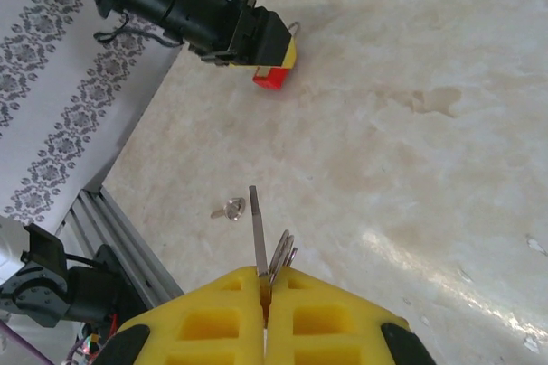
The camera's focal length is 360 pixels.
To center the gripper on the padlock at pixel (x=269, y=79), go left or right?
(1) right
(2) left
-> 1
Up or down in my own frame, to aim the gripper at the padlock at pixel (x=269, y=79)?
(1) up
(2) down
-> 2
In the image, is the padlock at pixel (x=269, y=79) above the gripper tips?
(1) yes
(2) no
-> 1
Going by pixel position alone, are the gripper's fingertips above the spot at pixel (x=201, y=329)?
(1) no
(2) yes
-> 2
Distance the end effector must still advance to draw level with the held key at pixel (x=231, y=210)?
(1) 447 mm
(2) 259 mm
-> 2
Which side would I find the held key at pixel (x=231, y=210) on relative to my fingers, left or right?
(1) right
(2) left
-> 2
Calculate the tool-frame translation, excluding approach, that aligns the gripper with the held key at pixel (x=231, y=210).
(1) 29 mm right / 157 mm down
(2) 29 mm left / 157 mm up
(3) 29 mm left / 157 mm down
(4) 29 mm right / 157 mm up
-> 3
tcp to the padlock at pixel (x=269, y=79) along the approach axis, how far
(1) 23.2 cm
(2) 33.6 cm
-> 2
